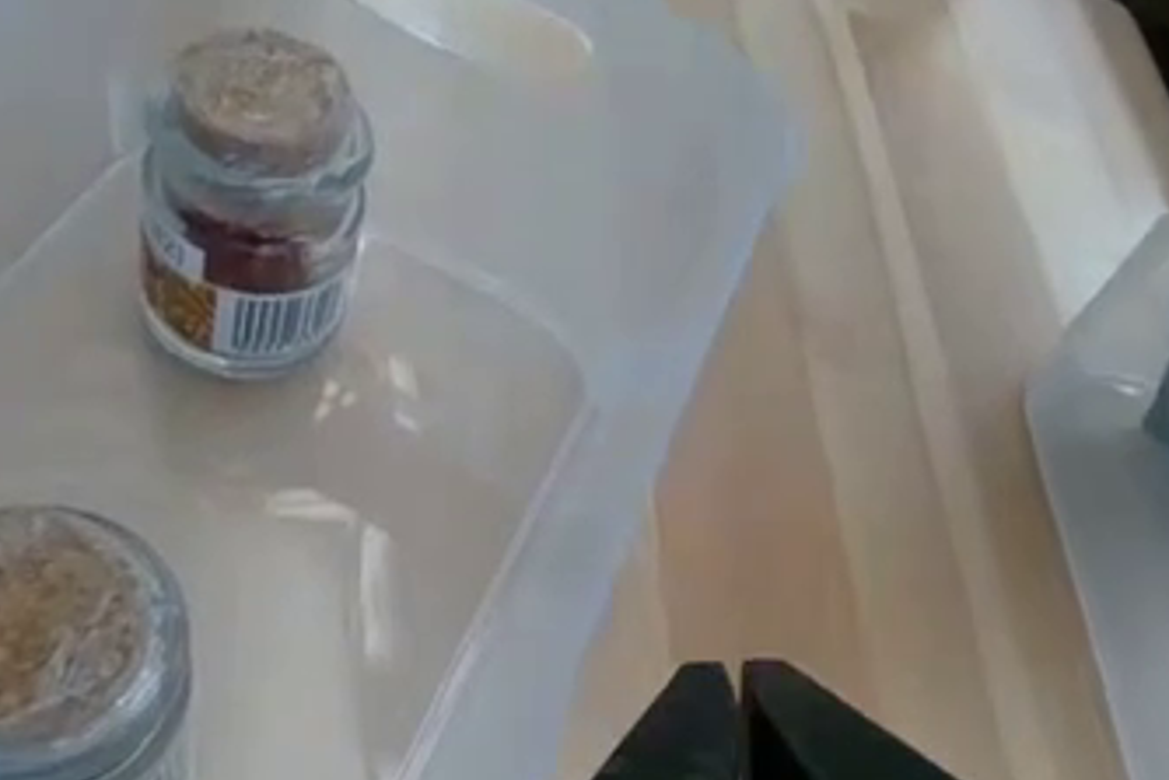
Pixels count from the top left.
How wide is the jar at (257,131) from the gripper's point of view? No need to be exact.
Around 39mm.
I'd like the real length of the jar at (257,131), please. No need to be exact.
Around 66mm.
What's the distance from my viewpoint to the jar at (257,131)? No need to be exact.
Around 193mm.
